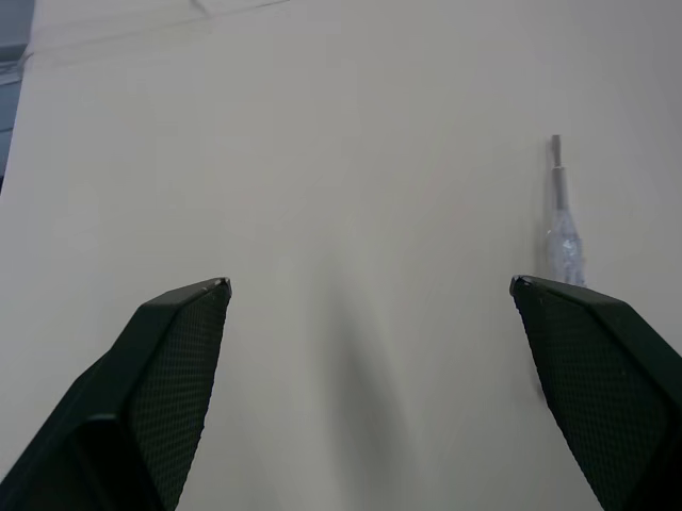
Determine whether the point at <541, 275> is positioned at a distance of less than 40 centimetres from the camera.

Yes.

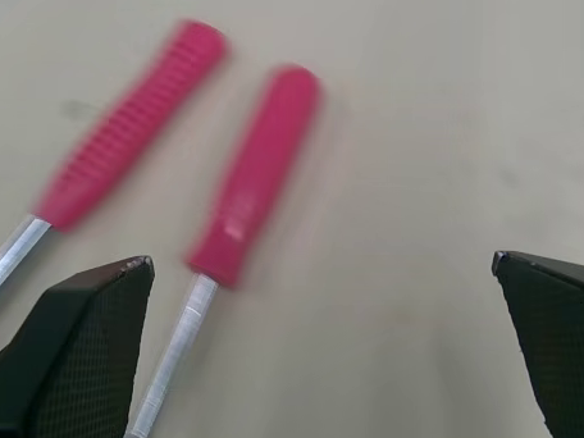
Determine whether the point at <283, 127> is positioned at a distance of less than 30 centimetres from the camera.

Yes.

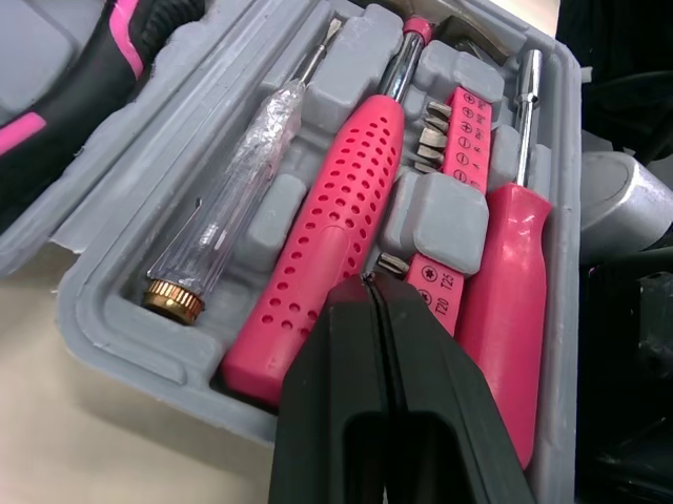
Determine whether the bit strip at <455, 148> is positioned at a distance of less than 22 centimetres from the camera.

Yes.

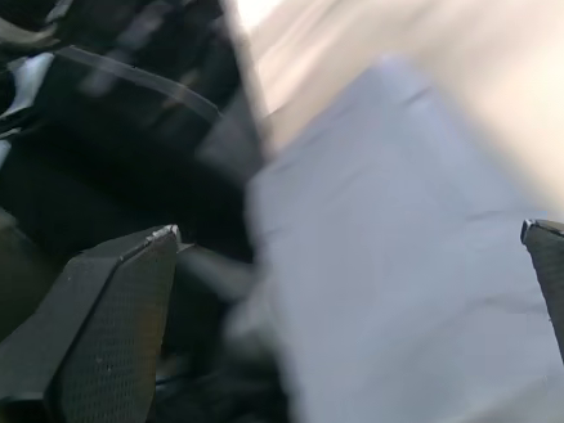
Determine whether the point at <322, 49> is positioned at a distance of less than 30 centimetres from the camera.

No.

